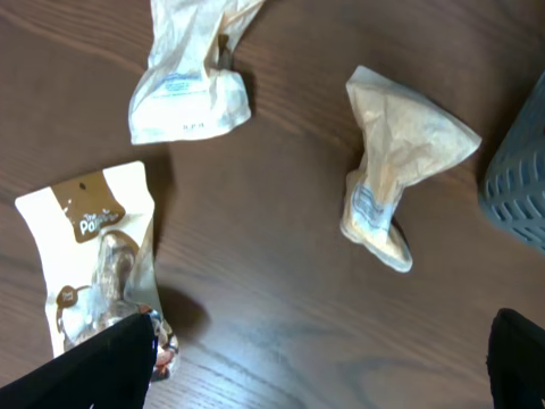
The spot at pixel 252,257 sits 395 mm from the camera.
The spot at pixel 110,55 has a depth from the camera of 438 mm.
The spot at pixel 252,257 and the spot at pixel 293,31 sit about 265 mm from each other.
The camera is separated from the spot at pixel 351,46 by 424 mm.
